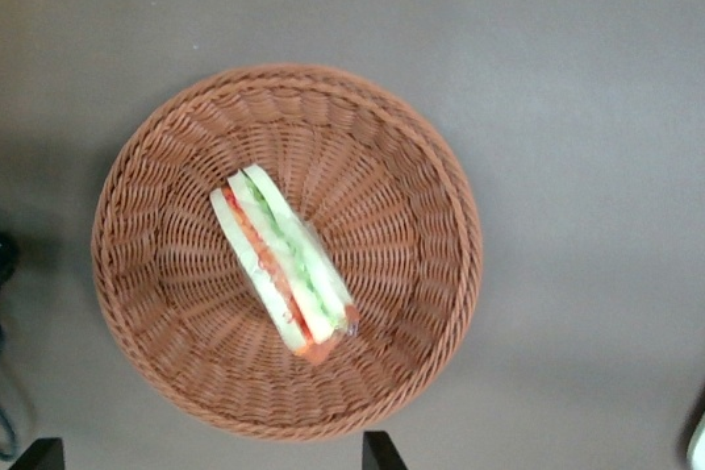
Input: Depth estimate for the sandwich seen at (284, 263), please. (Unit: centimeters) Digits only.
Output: 34.0
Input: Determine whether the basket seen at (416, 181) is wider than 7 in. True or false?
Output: True.
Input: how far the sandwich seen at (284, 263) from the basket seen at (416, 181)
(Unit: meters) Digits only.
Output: 0.127
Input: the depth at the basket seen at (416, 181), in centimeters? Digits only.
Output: 38.7
